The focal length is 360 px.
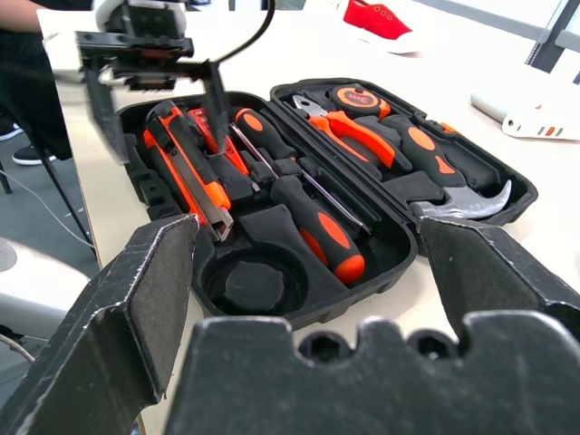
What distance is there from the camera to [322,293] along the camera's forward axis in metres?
0.19

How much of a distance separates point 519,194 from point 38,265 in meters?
0.48

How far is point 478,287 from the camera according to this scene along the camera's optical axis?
2.86 inches

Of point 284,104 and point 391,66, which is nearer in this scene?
point 284,104

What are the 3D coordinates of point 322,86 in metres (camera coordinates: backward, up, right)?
(-0.401, 0.145, 0.041)

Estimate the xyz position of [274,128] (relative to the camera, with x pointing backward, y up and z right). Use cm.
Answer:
(-31.7, 7.7, -1.0)

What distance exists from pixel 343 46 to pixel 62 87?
47.5cm

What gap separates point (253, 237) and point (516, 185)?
228 millimetres

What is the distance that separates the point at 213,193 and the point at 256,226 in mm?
36

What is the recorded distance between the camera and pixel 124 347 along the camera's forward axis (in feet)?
0.20

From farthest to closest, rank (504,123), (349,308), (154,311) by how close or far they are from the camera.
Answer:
1. (504,123)
2. (349,308)
3. (154,311)

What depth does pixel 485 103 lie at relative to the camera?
477mm

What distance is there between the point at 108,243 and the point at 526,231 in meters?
0.32

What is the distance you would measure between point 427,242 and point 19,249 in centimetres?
42.8

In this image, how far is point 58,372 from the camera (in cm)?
5.1

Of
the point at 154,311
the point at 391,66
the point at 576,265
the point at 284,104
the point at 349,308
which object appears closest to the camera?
the point at 154,311

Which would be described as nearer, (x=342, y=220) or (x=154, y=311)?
(x=154, y=311)

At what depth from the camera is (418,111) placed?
0.38 m

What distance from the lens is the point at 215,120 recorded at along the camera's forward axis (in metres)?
0.26

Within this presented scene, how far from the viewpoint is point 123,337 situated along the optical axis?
0.196 ft

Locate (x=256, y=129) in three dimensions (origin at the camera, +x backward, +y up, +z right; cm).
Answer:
(-31.3, 7.5, -2.5)

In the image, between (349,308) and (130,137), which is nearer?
(349,308)

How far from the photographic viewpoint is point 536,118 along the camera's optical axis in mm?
428
